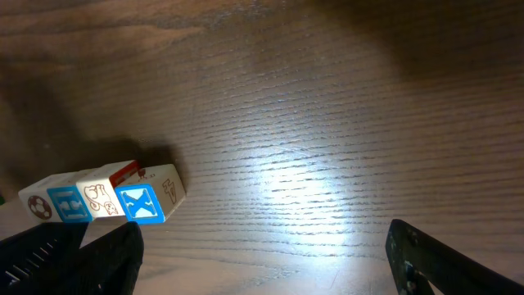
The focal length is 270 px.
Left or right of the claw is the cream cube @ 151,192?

left

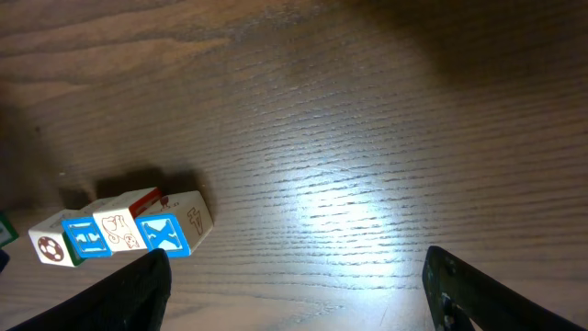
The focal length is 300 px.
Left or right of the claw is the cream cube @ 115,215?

left

